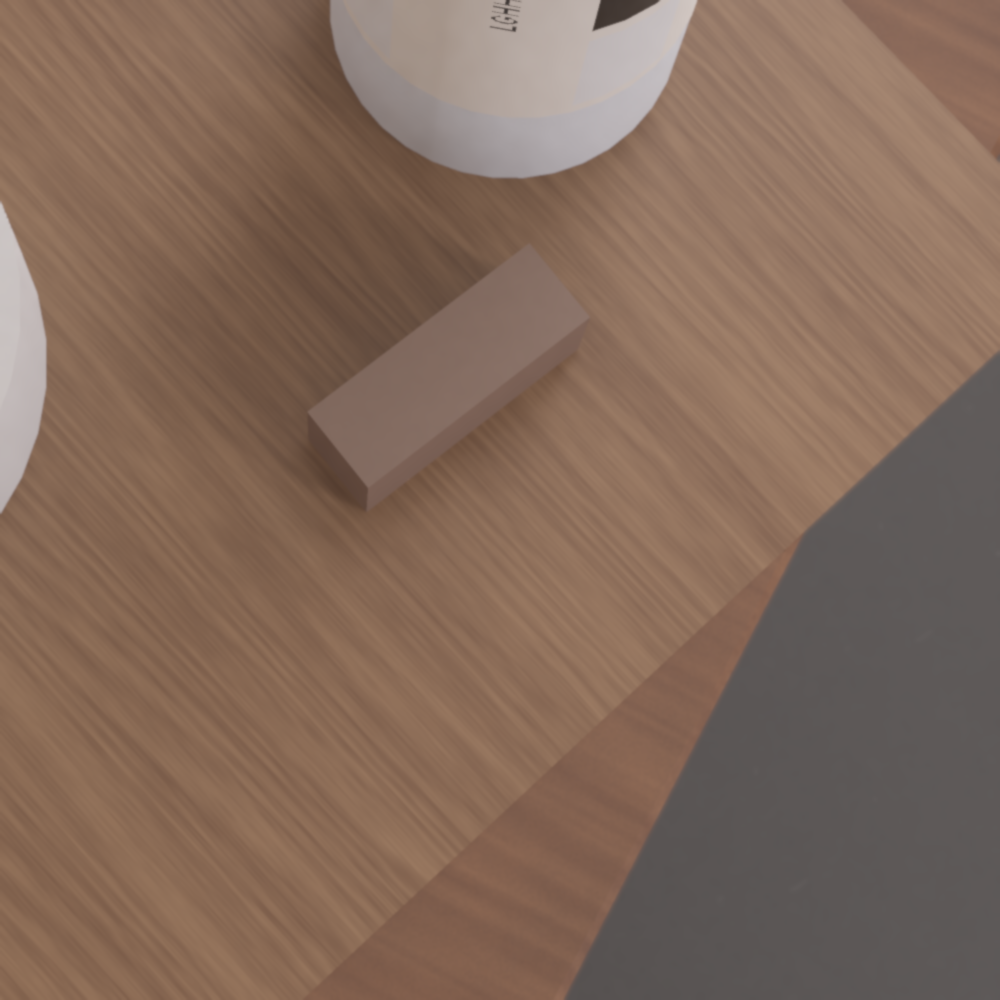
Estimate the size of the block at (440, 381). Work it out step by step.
Actual size: about 6.0 cm
Opposite edges: (330, 466), (564, 286)
Size in the image = sqrt((564 - 330)^2 + (466 - 286)^2) = 295 px
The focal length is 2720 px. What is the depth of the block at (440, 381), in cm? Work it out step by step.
Distance = focal length * actual size / size in the image = 2720 * 6.0 / 295 = 55.3 cm
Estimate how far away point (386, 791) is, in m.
0.55
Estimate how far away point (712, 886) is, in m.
1.48
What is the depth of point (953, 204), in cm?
58.3
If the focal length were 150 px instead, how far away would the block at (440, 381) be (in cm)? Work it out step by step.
Distance = focal length * actual size / size in the image = 150 * 6.0 / 295 = 3.1 cm
